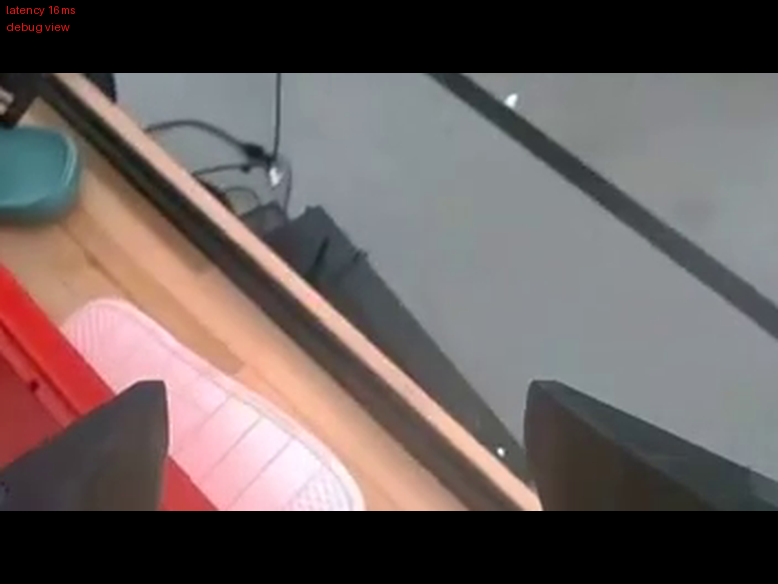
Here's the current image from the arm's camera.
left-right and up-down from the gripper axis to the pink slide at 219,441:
Left by 5.3 cm, down by 18.9 cm.
